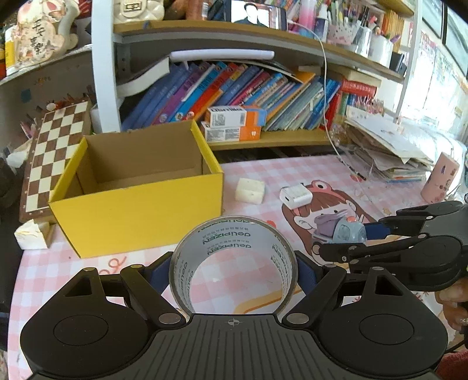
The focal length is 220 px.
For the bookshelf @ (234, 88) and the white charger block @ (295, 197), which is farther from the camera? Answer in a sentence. Of the bookshelf @ (234, 88) and the white charger block @ (295, 197), the one sitting further away is the bookshelf.
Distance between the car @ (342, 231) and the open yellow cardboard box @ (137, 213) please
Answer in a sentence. Measured in 3D, the distance from the car @ (342, 231) to the open yellow cardboard box @ (137, 213) is 24.1 centimetres.
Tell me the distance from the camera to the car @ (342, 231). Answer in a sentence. The estimated depth of the car @ (342, 231) from the camera is 19.3 centimetres.
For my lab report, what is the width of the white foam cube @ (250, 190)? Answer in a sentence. The white foam cube @ (250, 190) is approximately 5.3 centimetres in width.
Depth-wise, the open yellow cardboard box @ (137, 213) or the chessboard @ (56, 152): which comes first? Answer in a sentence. Of the two, the open yellow cardboard box @ (137, 213) and the chessboard @ (56, 152), the one nearest the camera is the open yellow cardboard box.
